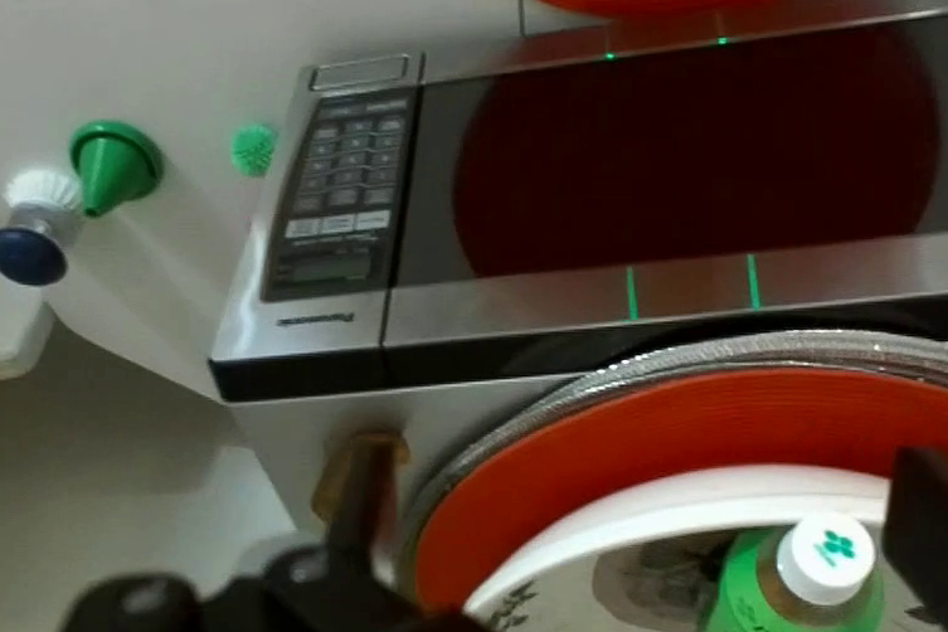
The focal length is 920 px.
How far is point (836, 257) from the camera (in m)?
0.42
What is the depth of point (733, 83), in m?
0.53
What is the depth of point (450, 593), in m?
0.55
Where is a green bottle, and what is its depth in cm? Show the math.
Position in the image: (792, 620)
Endpoints: (714, 603), (883, 588)
Apparent size = sqrt((883 - 714)^2 + (603 - 588)^2) = 170 px
True size ≈ 7.0 cm
Distance = focal length * true size / apparent size = 920 * 7.0 / 170 = 37.9 cm
